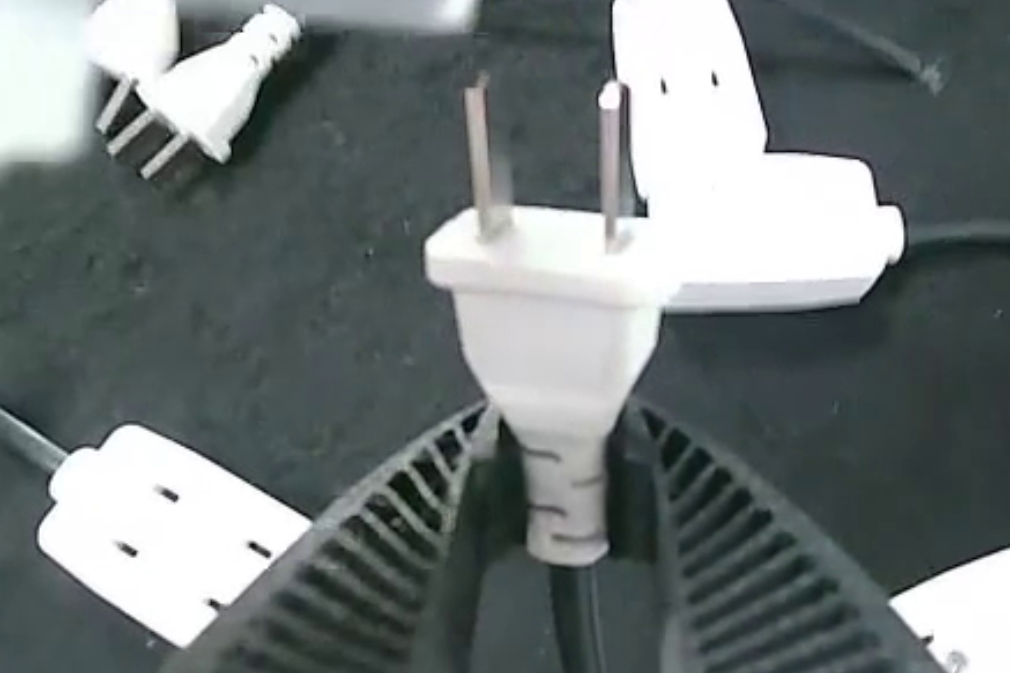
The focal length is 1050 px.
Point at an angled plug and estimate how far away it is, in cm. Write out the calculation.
Location: (213, 93)
Edge pixels: (171, 69), (248, 113)
Apparent span = sqrt((248 - 171)^2 + (113 - 69)^2) = 89 px
Actual span: about 2.1 cm
Depth = focal length * actual span / apparent span = 1050 * 2.1 / 89 = 24.8 cm
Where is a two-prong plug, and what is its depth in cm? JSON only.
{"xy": [548, 297], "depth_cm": 10.5}
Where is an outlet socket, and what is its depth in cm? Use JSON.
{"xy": [687, 79], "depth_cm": 24.5}
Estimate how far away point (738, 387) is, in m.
0.233
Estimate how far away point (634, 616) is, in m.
0.209
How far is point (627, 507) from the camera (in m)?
0.119
